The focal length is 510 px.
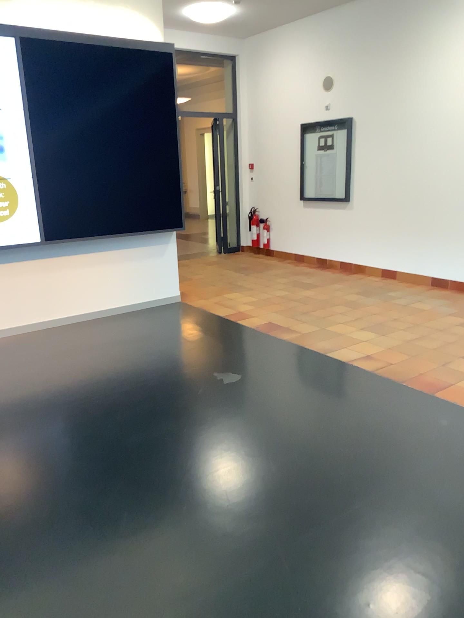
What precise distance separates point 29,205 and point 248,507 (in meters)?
3.58

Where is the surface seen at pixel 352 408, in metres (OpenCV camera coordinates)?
(0.78, 0.67, 3.27)

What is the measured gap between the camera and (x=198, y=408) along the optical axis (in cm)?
334

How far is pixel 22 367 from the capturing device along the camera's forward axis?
4094mm

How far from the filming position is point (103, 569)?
201cm

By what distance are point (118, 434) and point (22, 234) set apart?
2.48m

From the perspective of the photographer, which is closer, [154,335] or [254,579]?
[254,579]

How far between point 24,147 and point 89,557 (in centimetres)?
376

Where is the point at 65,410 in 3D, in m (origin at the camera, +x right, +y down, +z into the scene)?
(-1.08, 0.71, 3.35)

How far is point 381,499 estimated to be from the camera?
2385 millimetres

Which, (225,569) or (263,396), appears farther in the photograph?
(263,396)

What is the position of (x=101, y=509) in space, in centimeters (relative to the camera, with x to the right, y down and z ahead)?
(-60, 96, 237)

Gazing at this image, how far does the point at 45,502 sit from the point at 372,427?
1819mm

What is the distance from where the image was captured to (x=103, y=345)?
4496 millimetres

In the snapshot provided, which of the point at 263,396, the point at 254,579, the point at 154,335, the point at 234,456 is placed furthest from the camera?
the point at 154,335

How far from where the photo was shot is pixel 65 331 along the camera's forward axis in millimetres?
4910

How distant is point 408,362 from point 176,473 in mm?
2186

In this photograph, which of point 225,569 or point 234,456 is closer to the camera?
point 225,569

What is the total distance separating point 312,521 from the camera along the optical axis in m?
2.25

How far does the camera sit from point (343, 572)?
1965 millimetres

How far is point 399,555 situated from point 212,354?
241 cm

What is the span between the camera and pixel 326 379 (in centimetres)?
372

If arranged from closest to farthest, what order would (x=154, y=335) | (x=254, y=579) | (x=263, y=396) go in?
(x=254, y=579)
(x=263, y=396)
(x=154, y=335)
